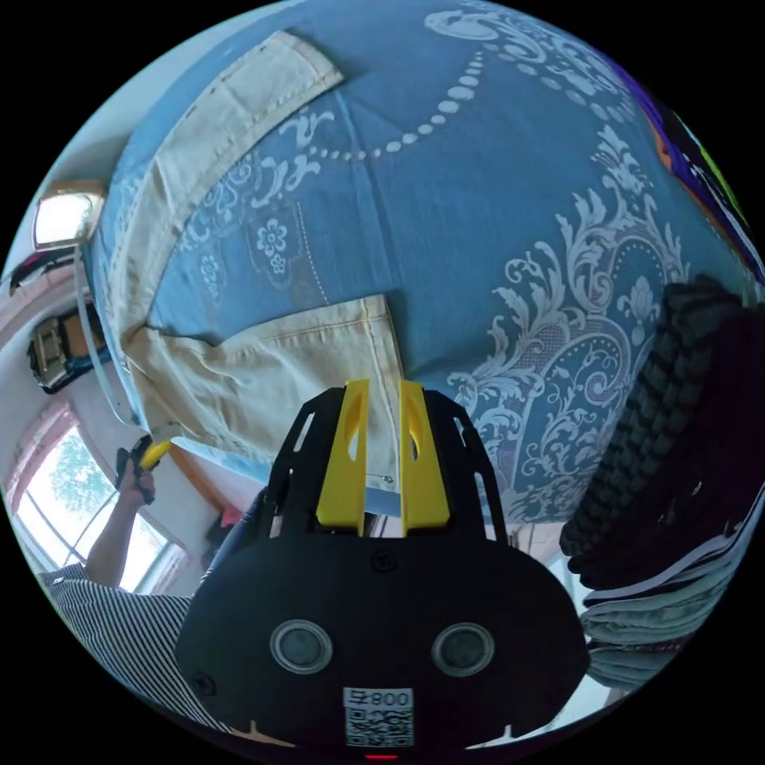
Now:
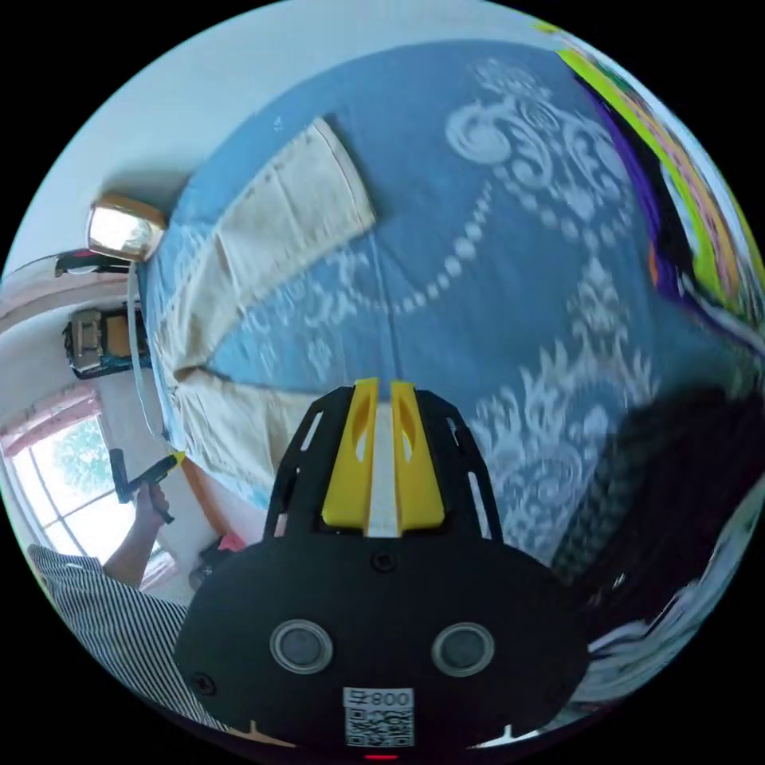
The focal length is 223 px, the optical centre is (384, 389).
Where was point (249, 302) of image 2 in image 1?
[186, 213]
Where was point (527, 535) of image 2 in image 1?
[568, 450]
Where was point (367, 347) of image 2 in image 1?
[339, 207]
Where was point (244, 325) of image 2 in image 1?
[182, 245]
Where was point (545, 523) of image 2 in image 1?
[589, 432]
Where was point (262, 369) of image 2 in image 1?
[205, 289]
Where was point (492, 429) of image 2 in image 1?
[528, 298]
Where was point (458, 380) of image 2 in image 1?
[475, 230]
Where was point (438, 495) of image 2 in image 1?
on the gripper
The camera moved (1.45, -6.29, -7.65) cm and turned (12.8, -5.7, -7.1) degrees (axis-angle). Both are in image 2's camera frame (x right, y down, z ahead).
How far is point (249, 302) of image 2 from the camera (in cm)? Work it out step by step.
Match in image 1: (186, 213)
Lens distortion: too large to triangulate
Estimated depth ≈ 29.8 cm
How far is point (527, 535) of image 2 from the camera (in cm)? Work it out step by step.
Match in image 1: (568, 450)
Lens distortion: too large to triangulate
Estimated depth ≈ 21.8 cm
